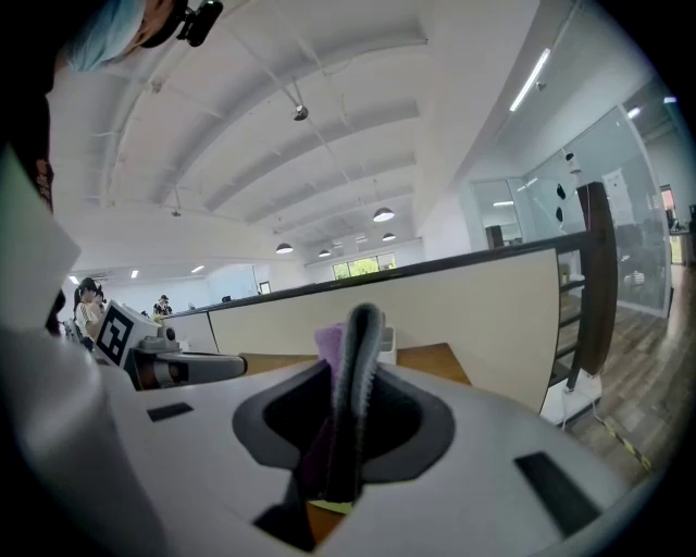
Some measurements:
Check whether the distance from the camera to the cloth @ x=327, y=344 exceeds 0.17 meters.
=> No
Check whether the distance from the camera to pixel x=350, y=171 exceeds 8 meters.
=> No
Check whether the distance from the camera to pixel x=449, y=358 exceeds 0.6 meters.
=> No
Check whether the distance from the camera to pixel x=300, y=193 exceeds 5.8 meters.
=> No
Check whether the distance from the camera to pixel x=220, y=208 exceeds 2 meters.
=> Yes
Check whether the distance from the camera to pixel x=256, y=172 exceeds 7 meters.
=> No
